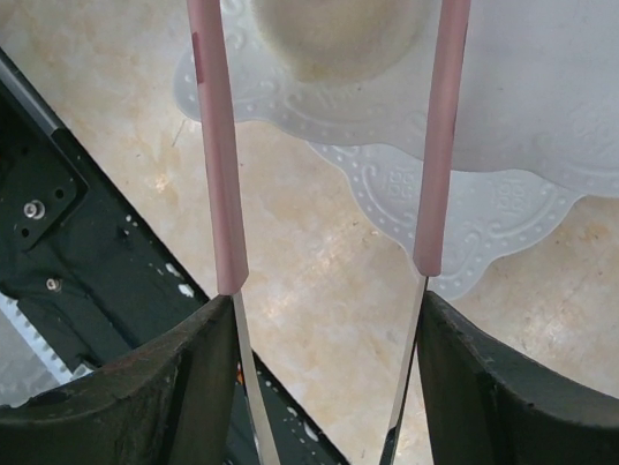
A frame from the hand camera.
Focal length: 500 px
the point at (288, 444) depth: 33.0 cm
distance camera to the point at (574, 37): 15.0 cm
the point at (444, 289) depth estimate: 27.5 cm
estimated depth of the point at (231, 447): 33.8 cm
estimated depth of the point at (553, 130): 15.2 cm
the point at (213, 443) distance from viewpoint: 11.3 cm
